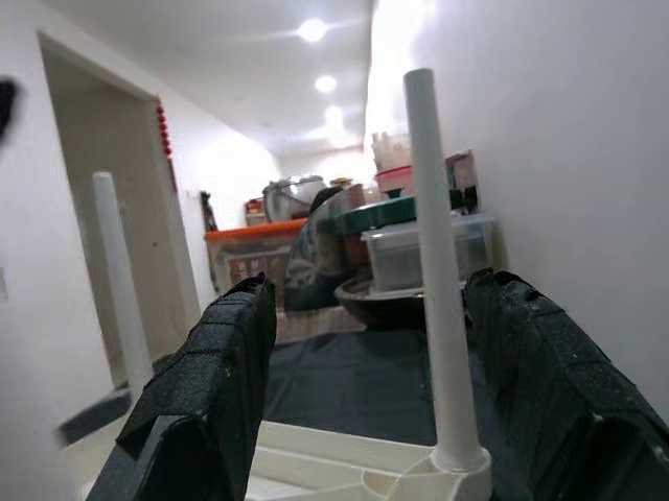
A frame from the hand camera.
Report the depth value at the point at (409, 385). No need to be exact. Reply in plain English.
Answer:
That's 64 cm.
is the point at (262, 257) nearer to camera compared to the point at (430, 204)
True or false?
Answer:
false
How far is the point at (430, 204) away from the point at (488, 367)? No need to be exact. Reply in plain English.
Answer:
Approximately 26 cm.
